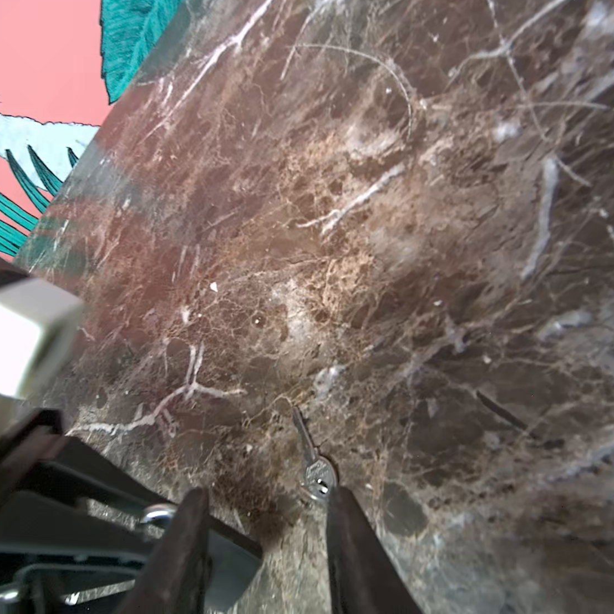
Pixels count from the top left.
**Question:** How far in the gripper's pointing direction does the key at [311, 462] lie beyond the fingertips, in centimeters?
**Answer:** 5.4 cm ahead.

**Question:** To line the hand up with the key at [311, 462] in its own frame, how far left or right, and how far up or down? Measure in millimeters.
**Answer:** It's 23 mm right and 49 mm down in the gripper's frame.

